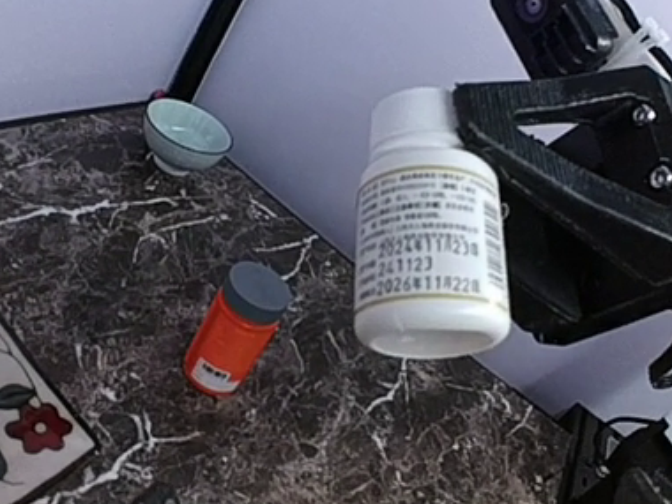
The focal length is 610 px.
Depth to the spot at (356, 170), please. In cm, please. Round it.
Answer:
81
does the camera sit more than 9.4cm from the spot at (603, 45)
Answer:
yes
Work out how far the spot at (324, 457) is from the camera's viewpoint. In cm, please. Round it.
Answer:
50
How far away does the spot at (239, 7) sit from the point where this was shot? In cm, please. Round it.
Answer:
83
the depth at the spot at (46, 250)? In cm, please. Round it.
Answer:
51
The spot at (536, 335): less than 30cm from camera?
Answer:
yes
